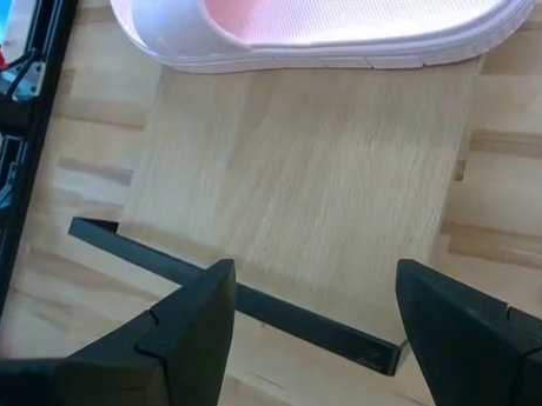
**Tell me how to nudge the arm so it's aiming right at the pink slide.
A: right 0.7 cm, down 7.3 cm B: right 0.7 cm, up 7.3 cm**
B

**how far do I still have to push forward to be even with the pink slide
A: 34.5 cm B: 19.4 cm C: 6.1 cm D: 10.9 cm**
D

